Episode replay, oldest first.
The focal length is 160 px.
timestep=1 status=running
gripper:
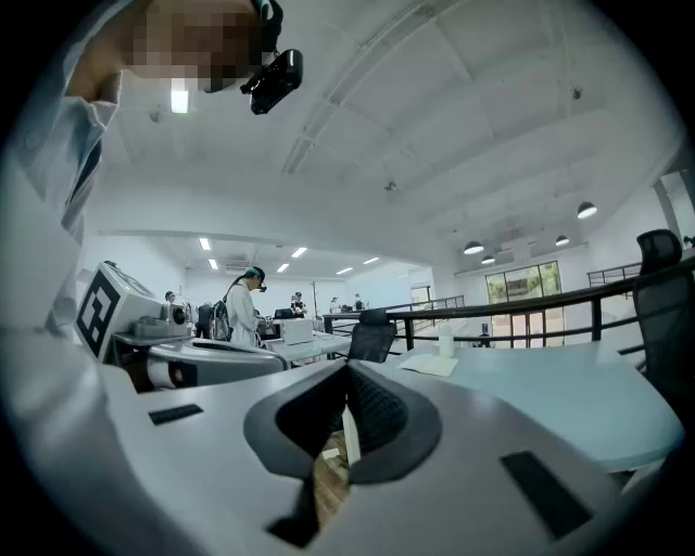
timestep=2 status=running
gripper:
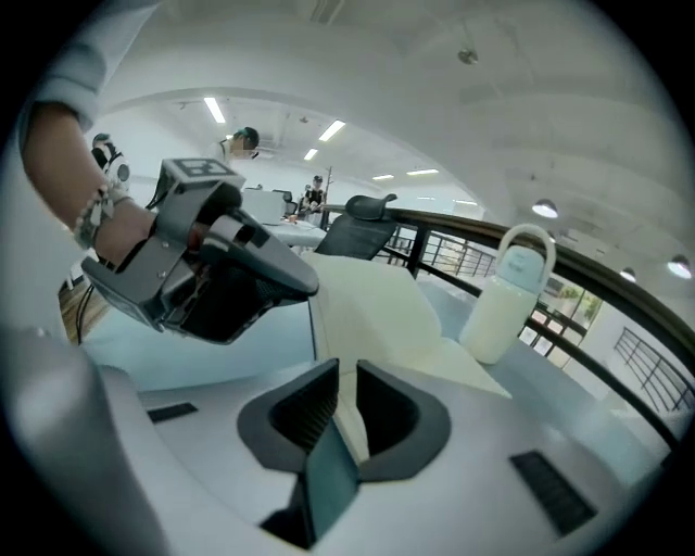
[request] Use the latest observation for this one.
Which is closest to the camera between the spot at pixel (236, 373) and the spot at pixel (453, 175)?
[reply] The spot at pixel (236, 373).
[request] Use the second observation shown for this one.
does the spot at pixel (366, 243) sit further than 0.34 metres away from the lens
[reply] Yes.
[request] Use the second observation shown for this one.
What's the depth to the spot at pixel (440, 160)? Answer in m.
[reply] 2.18 metres.
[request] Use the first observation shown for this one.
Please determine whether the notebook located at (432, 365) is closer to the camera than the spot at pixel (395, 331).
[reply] Yes.
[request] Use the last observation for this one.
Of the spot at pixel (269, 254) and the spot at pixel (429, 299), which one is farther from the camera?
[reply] The spot at pixel (429, 299).
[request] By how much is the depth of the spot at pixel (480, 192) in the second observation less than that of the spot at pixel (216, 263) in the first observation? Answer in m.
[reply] 1.67 metres.
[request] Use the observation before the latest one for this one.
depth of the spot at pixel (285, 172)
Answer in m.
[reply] 2.38 metres.
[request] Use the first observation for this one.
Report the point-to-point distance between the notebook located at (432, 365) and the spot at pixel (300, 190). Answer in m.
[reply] 3.01 metres.
